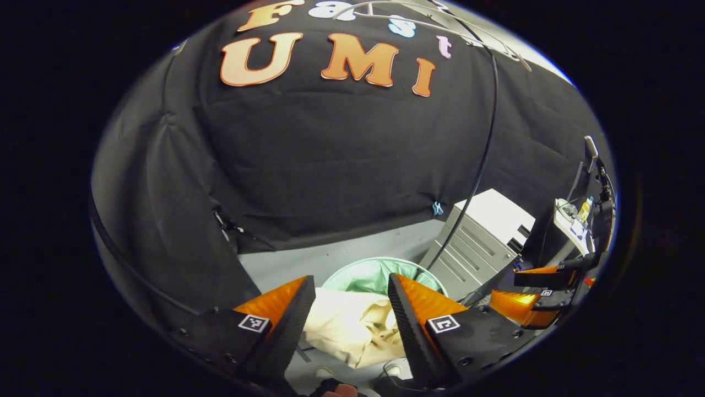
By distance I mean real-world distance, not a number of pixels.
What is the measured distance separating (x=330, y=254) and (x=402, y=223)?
1.858 ft

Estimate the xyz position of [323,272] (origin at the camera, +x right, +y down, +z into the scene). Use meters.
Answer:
(-0.166, 0.473, 0.933)

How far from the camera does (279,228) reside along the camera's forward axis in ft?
2.95

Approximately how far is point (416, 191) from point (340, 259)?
676 millimetres

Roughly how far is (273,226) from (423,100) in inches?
42.31

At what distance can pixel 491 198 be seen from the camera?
0.73m

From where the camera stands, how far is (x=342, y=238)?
1.10m

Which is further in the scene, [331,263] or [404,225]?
[404,225]

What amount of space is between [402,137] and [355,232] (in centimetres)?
70.8

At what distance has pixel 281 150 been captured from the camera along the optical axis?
65.2 centimetres

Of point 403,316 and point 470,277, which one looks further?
point 470,277

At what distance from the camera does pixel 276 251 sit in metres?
0.97

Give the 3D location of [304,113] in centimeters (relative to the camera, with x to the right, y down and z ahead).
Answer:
(-18.6, -38.4, 58.9)

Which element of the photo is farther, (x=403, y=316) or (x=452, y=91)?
(x=452, y=91)

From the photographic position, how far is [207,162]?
0.56m

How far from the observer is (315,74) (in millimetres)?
495

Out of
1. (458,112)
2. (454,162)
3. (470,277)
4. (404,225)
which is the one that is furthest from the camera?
(404,225)

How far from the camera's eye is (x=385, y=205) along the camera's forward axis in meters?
1.05

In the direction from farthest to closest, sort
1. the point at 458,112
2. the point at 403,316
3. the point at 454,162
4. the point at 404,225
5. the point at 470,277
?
the point at 404,225 > the point at 454,162 > the point at 458,112 > the point at 470,277 > the point at 403,316

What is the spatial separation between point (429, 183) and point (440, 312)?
1.10 m

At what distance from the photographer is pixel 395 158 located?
0.86m

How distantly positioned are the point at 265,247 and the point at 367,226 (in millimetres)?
656

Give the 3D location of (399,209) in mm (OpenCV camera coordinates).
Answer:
(306, 68, 1120)
